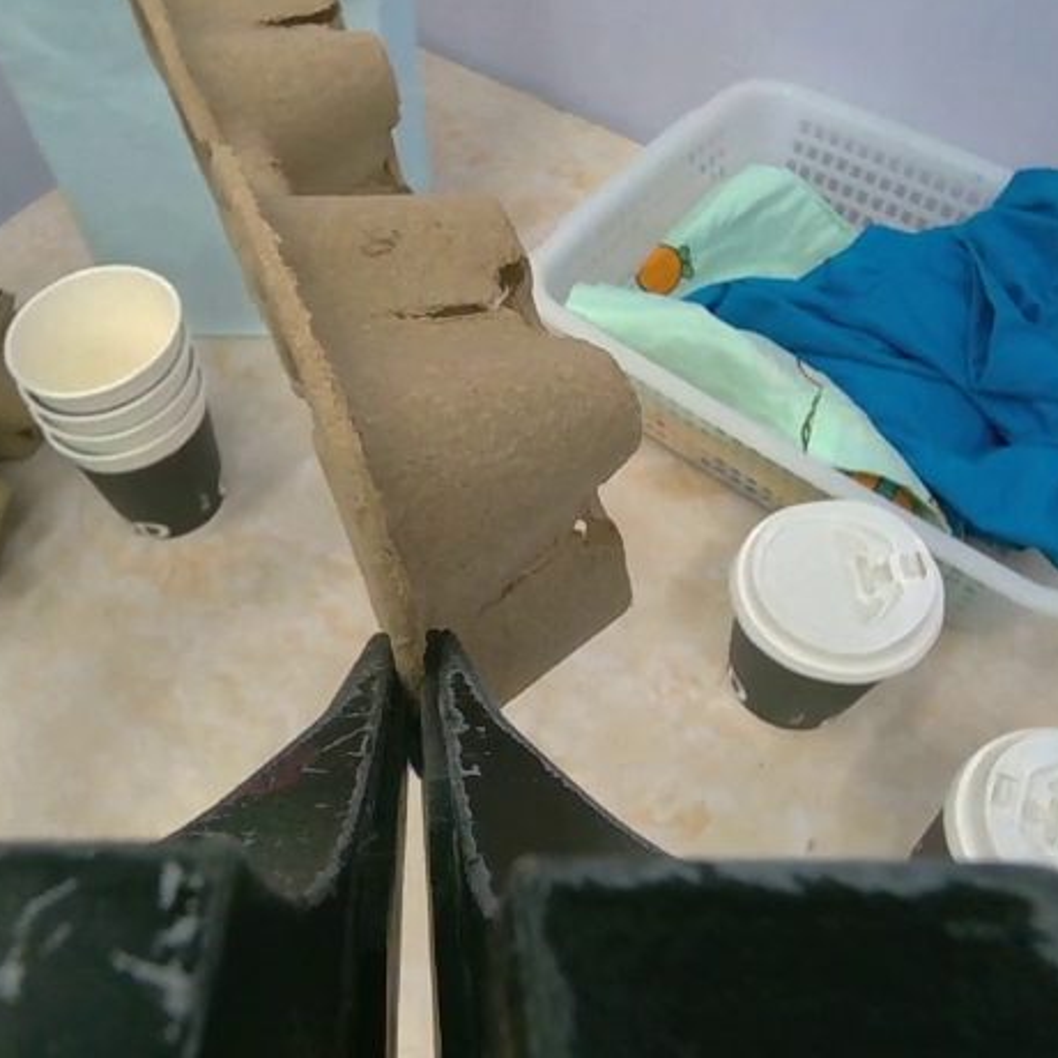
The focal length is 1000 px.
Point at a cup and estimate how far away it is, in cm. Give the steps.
Position in the image: (833, 576)
Opposite edges: (837, 502), (837, 714)
Apparent size = 714 - 502 = 212 px
Real size: about 10.0 cm
Depth = focal length * real size / apparent size = 1000 * 10.0 / 212 = 47.2 cm
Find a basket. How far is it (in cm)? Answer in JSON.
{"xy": [893, 178], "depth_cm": 63.1}
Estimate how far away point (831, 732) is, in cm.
52.2
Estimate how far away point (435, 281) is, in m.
0.16
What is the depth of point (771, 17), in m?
0.65
